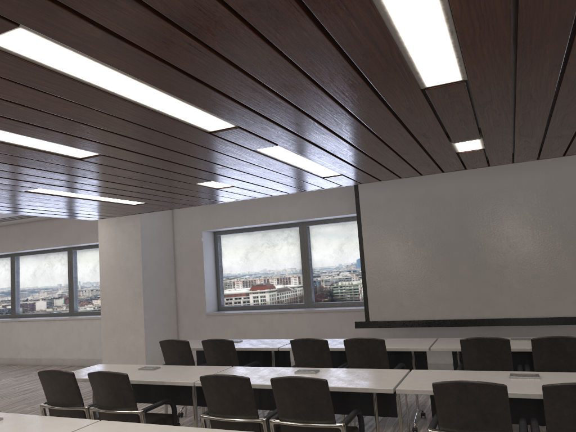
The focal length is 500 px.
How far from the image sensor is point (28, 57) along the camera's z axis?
1941mm

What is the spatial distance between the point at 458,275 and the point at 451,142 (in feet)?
9.52

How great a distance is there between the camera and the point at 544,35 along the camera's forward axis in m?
2.05

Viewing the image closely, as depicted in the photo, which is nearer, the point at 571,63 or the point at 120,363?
the point at 571,63

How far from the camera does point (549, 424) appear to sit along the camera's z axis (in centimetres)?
254

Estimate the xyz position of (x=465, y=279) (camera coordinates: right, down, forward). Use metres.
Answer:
(2.24, 0.79, 6.29)

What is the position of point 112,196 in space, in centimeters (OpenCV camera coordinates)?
(-183, -21, 519)

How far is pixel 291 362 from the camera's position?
7834mm

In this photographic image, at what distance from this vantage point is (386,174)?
506 cm

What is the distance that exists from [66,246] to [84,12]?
9425 millimetres

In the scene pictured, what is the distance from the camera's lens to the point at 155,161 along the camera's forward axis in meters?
3.80

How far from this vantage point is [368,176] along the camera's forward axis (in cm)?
511

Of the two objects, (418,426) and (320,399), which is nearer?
(320,399)

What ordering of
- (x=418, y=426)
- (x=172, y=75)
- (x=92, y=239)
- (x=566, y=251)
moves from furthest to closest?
(x=92, y=239) > (x=566, y=251) > (x=418, y=426) > (x=172, y=75)

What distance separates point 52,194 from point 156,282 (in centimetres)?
369

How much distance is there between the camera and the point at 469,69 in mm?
2363

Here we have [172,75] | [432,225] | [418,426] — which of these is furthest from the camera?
[432,225]

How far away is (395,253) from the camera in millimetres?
6664

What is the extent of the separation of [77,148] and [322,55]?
1979 millimetres

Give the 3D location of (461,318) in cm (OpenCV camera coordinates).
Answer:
(218, 128, 627)

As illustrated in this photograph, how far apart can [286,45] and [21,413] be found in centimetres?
637

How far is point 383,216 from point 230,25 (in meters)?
5.25

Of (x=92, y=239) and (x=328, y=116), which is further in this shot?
(x=92, y=239)
